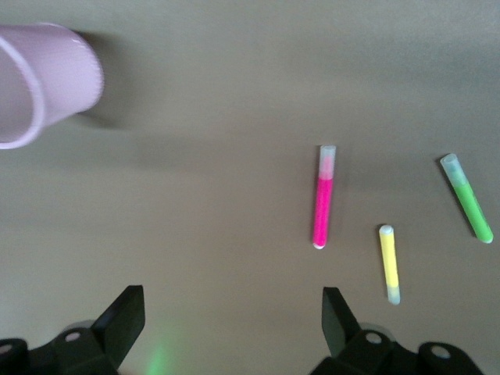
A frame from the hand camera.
> Which way should the camera pan to bring the pink cup to the middle of the frame: right or left?
[a] left
[b] right
a
> After a pan to centre the pink cup that stops halfway, on which side of centre does the pink cup remain, left or right?
[a] left
[b] right
a
